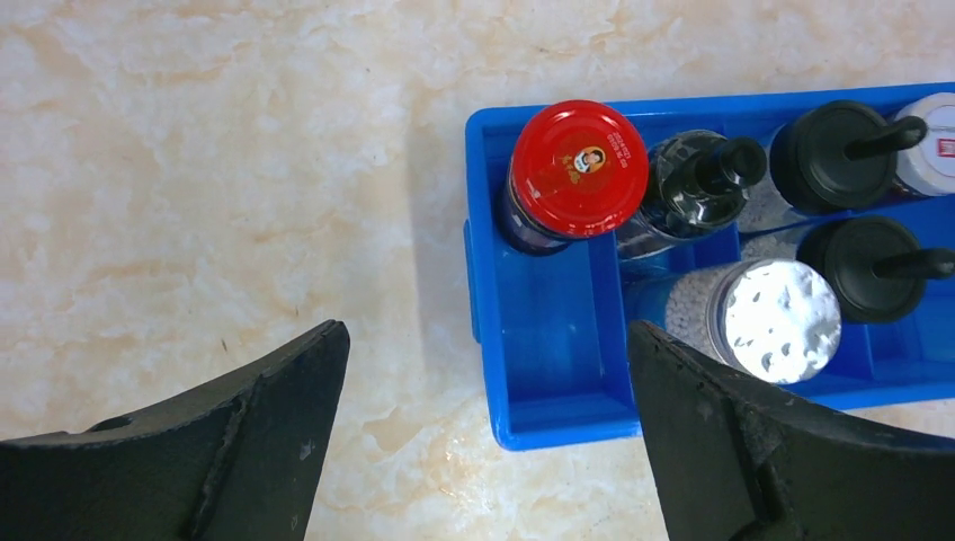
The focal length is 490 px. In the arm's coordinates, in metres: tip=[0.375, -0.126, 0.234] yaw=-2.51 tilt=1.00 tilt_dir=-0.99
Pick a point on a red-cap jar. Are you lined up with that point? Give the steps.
Red-cap jar: at (578, 175)
Going straight down, the gripper lands at: (461, 332)
Offset right in the image: about 0.049 m
Offset up in the image: about 0.074 m
Image right, in the arm's axes = (cos(yaw), sin(yaw)) = (cos(-2.51), sin(-2.51)) = (-0.807, -0.590)
Image up, in the arm's axes = (-sin(yaw), cos(yaw)) = (0.590, -0.807)
Move = offset right * image right + offset up * image up = 0.049 * (-0.807, -0.590) + 0.074 * (0.590, -0.807) = (0.004, -0.089) m
Goal = tip + move = (0.375, -0.126) + (0.004, -0.089) = (0.379, -0.215) m
Length of the move = sqrt(0.004^2 + (-0.089)^2) = 0.089 m
Lined up (within 0.02 m)? 0.089 >= 0.02, so no
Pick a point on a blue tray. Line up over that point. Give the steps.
Blue tray: at (549, 321)
Going straight down, the gripper lands at: (461, 332)
Offset right in the image: about 0.065 m
Offset up in the image: about 0.008 m
Image right, in the arm's axes = (cos(yaw), sin(yaw)) = (cos(-2.51), sin(-2.51)) = (-0.807, -0.590)
Image up, in the arm's axes = (-sin(yaw), cos(yaw)) = (0.590, -0.807)
Move = offset right * image right + offset up * image up = 0.065 * (-0.807, -0.590) + 0.008 * (0.590, -0.807) = (-0.048, -0.045) m
Goal = tip + move = (0.375, -0.126) + (-0.048, -0.045) = (0.327, -0.171) m
Length of the move = sqrt((-0.048)^2 + (-0.045)^2) = 0.066 m
Lined up to begin with (within 0.02 m)? 0.066 >= 0.02, so no
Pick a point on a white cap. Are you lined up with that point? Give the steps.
White cap: at (926, 162)
Going straight down, the gripper lands at: (461, 332)
Offset right in the image: about 0.273 m
Offset up in the image: about 0.102 m
Image right, in the arm's axes = (cos(yaw), sin(yaw)) = (cos(-2.51), sin(-2.51)) = (-0.807, -0.590)
Image up, in the arm's axes = (-sin(yaw), cos(yaw)) = (0.590, -0.807)
Move = offset right * image right + offset up * image up = 0.273 * (-0.807, -0.590) + 0.102 * (0.590, -0.807) = (-0.160, -0.243) m
Goal = tip + move = (0.375, -0.126) + (-0.160, -0.243) = (0.215, -0.369) m
Length of the move = sqrt((-0.160)^2 + (-0.243)^2) = 0.291 m
Lined up (within 0.02 m)? 0.291 >= 0.02, so no
